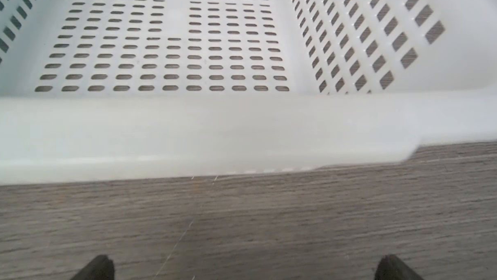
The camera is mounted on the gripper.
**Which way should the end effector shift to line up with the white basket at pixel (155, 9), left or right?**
Left

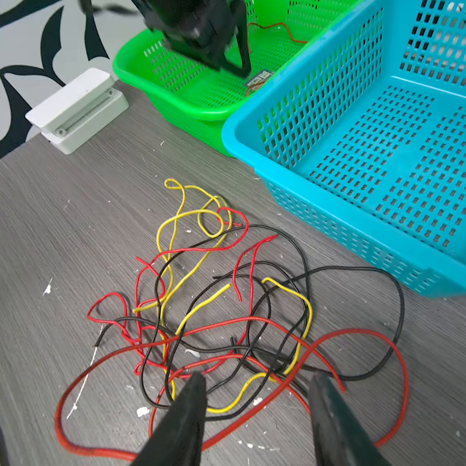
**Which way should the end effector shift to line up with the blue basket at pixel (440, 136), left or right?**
Right

